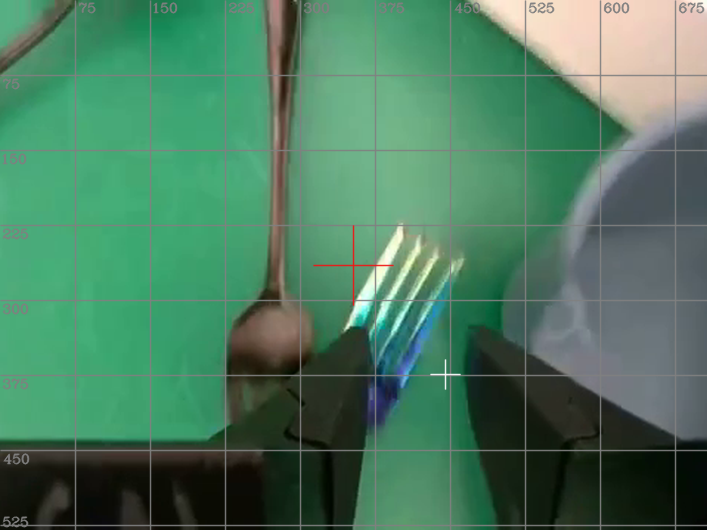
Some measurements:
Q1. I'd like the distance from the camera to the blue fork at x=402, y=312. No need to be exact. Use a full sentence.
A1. From the viewpoint of this photo, the blue fork at x=402, y=312 is 16 cm away.

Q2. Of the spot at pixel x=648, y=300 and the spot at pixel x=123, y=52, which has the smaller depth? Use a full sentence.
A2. Of the spot at pixel x=648, y=300 and the spot at pixel x=123, y=52, the shallower in depth is the spot at pixel x=648, y=300.

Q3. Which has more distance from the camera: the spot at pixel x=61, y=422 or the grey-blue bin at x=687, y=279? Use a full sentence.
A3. Seen from the camera, of the grey-blue bin at x=687, y=279 and the spot at pixel x=61, y=422 the further one is the spot at pixel x=61, y=422.

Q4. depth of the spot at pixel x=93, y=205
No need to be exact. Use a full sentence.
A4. From the viewpoint of this photo, the spot at pixel x=93, y=205 is 16 cm away.

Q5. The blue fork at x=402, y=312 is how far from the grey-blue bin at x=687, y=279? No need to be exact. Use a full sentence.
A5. Taking depth into account, the grey-blue bin at x=687, y=279 and the blue fork at x=402, y=312 are 8 cm apart.

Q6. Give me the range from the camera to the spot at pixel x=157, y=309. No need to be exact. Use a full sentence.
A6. The spot at pixel x=157, y=309 appears at a camera distance of 16 cm.

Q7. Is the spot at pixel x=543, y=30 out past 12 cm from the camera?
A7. yes

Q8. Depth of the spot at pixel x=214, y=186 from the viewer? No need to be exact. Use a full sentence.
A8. In this image, the depth of the spot at pixel x=214, y=186 is roughly 17 cm.

